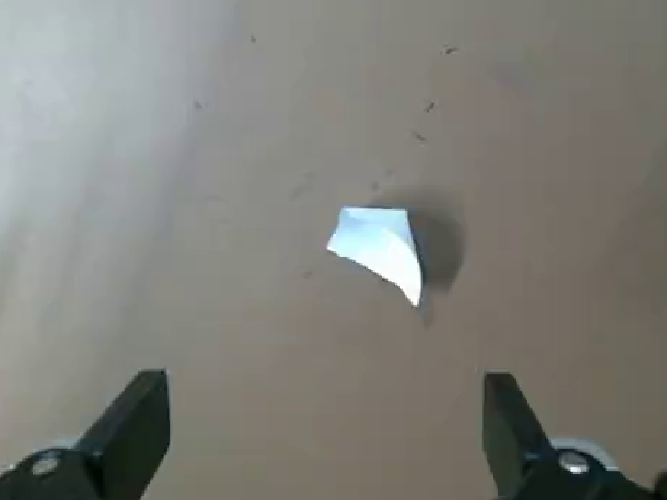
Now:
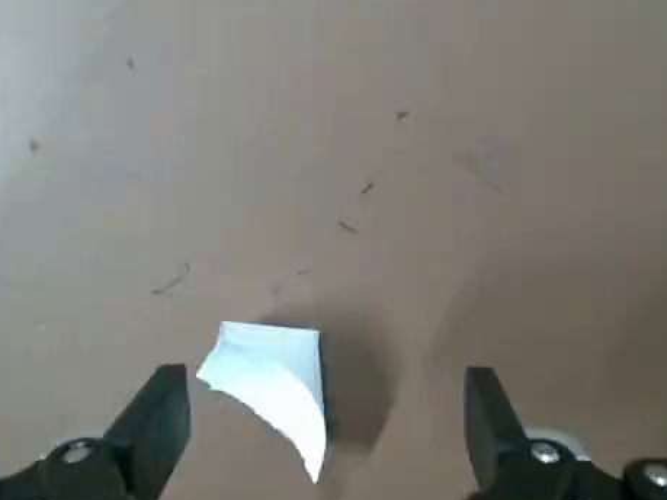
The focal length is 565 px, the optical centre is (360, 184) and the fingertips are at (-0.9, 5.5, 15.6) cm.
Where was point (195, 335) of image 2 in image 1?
[323, 219]
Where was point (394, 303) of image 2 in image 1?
[459, 186]
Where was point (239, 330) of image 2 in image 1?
[354, 212]
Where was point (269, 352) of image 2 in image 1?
[377, 224]
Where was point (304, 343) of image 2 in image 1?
[399, 217]
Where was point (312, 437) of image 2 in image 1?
[411, 281]
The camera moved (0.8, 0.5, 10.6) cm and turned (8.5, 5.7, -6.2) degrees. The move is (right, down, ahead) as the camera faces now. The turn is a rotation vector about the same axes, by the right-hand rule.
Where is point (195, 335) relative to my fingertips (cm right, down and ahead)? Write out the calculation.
In image 1: (323, 219)
Lens distortion: small
Corrected for the turn = (323, 219) rotated by (-8.5, -5.7, 6.2) degrees = (256, 298)
Disparity in x = 256 − 195 = 61 px
Pixels from centre = 256 − 360 = -104 px
Depth = (focal length × move right − pixels from centre × move ahead) / disparity = (565 × 0.8 − (-104) × 10.6) / 61 = (452 − (-1102.4)) / 61 = 1554.4 / 61 = 25.5 cm
Right of the camera = (x − centre x) × depth / focal length = (195 − 360) × 25.5 / 565 = -7.4 cm
Down from the camera = (y − centre y) × depth / focal length = (335 − 184) × 25.5 / 565 = 6.8 cm
From the fingertips = (right, down, depth) − fingertips = (-7.4, 6.8, 25.5) − (-0.9, 5.5, 15.6) = (-6.5, 1.3, 9.9) cm
Would the fingertips close on that exact spot? no
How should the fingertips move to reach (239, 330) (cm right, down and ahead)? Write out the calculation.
In image 1: (354, 212)
Lens distortion: small
Corrected for the turn = (354, 212) rotated by (-8.5, -5.7, 6.2) degrees = (289, 294)
Disparity in x = 289 − 239 = 50 px
Pixels from centre = 289 − 360 = -71 px
Depth = (focal length × move right − pixels from centre × move ahead) / disparity = (565 × 0.8 − (-71) × 10.6) / 50 = (452 − (-752.6)) / 50 = 1204.6 / 50 = 24.1 cm
Right of the camera = (x − centre x) × depth / focal length = (239 − 360) × 24.1 / 565 = -5.2 cm
Down from the camera = (y − centre y) × depth / focal length = (330 − 184) × 24.1 / 565 = 6.2 cm
From the fingertips = (right, down, depth) − fingertips = (-5.2, 6.2, 24.1) − (-0.9, 5.5, 15.6) = (-4.3, 0.7, 8.5) cm
Would the fingertips close on that exact spot? no
